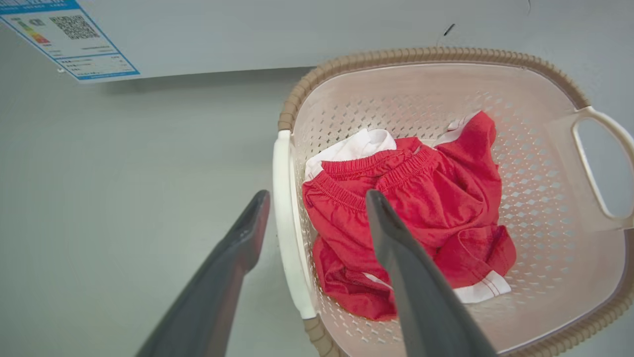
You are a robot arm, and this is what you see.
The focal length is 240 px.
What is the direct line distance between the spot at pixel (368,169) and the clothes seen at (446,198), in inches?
roughly 3 in

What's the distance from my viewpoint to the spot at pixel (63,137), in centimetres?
I'd say 28 cm.

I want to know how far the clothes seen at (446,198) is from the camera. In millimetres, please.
258 mm, roughly.

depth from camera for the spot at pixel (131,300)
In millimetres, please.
The spot at pixel (131,300) sits about 261 mm away.

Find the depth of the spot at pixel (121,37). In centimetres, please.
It's about 22 cm away.

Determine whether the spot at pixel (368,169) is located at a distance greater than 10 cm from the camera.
yes

